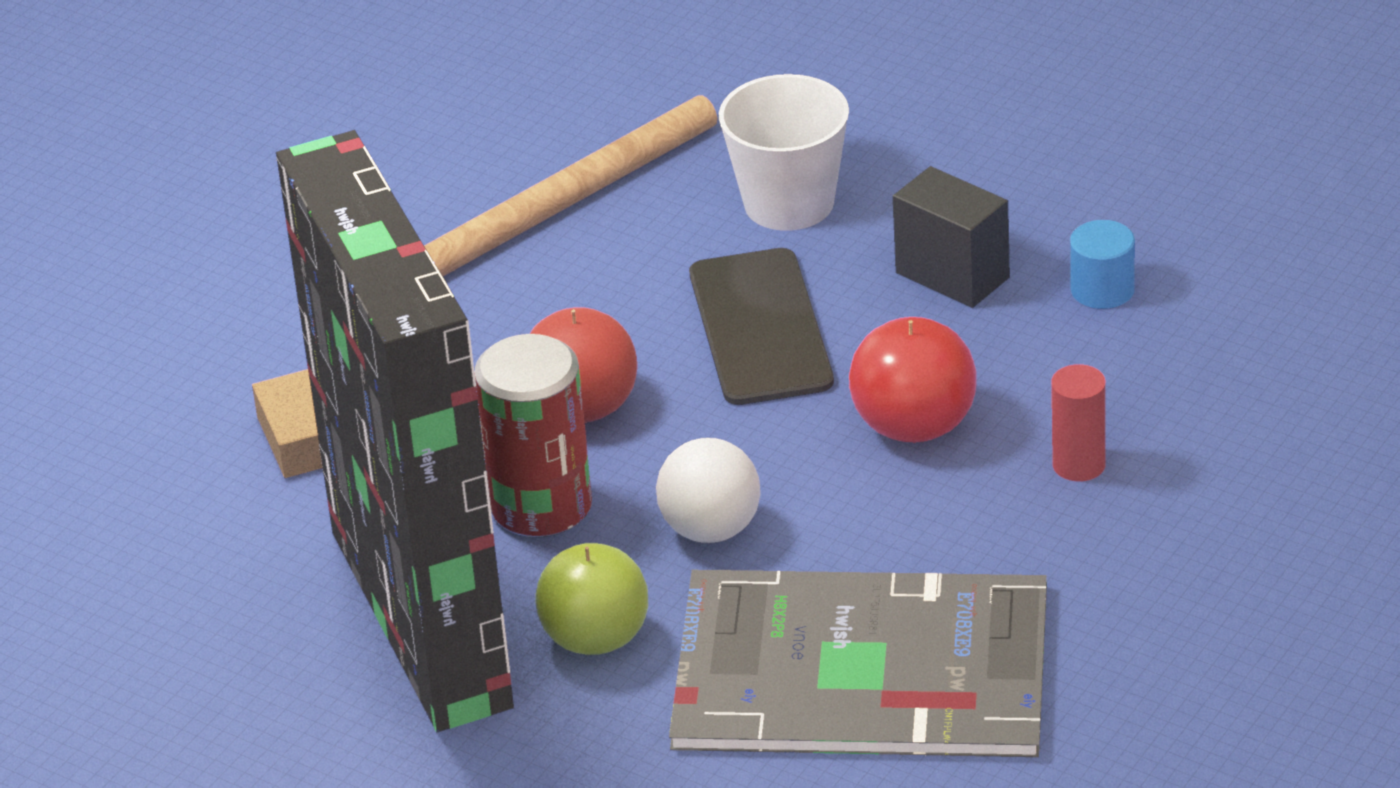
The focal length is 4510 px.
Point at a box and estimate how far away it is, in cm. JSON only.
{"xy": [951, 236], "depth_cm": 303.8}
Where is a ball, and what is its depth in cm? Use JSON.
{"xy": [708, 490], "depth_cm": 285.1}
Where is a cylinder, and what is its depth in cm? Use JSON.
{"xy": [1102, 264], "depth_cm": 303.1}
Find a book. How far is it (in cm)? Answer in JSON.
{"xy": [861, 663], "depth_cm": 278.4}
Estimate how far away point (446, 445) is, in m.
2.64
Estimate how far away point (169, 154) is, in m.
3.26
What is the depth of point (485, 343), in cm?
306.8
